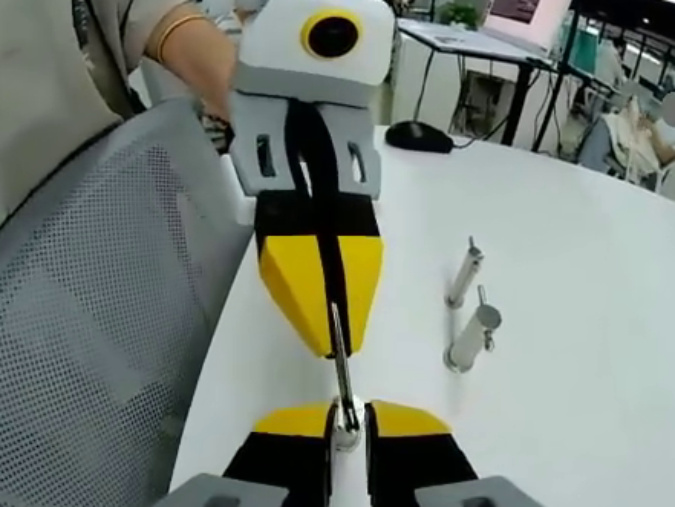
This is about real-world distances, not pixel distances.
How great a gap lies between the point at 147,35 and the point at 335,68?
294 mm

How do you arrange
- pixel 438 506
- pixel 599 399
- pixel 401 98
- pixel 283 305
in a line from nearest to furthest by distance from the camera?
pixel 438 506 < pixel 283 305 < pixel 599 399 < pixel 401 98

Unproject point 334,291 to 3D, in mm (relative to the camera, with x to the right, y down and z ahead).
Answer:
(-1, 15, 129)

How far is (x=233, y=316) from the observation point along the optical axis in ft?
0.860

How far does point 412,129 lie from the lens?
18.57 inches

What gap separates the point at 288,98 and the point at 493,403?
0.250 m

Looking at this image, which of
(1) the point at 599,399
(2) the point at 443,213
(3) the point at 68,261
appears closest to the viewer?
(3) the point at 68,261

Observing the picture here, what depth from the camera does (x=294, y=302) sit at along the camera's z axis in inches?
4.48

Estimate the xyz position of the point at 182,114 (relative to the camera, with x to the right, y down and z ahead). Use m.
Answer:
(-0.149, -0.135, 0.266)

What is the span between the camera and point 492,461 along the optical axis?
177 millimetres

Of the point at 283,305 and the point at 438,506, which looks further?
the point at 283,305

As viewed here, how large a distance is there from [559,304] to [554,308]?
10 millimetres

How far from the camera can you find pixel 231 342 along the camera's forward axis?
0.802 feet

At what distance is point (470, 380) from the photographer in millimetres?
225

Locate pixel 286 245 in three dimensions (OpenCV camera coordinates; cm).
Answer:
(-1.9, -0.3, 11.9)

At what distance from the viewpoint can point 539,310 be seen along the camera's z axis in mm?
272

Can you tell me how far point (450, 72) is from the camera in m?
1.720

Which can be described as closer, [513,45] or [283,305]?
[283,305]

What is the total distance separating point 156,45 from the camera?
0.267 m

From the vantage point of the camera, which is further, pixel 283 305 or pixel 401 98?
pixel 401 98

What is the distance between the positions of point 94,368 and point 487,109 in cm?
282.7

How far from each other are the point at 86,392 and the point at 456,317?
307 mm

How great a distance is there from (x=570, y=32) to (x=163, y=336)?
205.1 cm
